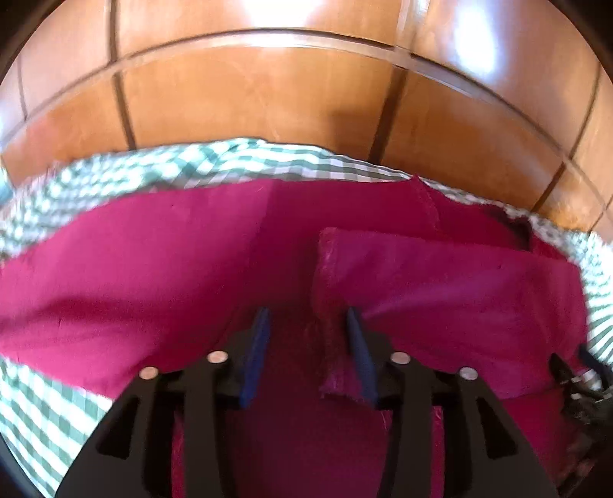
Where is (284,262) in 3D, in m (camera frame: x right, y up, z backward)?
(-0.013, -0.004, -0.151)

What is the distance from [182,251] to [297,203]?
9.5 centimetres

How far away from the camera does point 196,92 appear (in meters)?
0.237

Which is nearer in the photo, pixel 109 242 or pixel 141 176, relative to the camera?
pixel 109 242

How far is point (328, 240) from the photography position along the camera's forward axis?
0.484 feet

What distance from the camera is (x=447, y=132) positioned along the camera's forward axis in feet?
0.829

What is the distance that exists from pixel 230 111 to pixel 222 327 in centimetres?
28.0

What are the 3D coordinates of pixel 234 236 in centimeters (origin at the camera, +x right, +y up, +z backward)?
(-4.8, 1.3, -15.5)

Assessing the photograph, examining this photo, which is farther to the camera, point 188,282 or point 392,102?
point 392,102

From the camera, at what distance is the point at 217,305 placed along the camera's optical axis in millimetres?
130

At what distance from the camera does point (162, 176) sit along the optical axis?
216mm

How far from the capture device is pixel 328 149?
0.996ft

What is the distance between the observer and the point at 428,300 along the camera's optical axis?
137mm

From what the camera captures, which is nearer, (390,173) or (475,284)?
(475,284)

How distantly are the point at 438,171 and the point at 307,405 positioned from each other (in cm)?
35.3

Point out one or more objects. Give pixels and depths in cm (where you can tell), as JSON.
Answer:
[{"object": "green-and-white checked cloth", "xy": [38, 402]}, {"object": "magenta garment", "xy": [153, 268], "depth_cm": 13.4}]

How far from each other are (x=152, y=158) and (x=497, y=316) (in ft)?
1.350

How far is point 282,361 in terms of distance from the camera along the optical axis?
11.0 centimetres
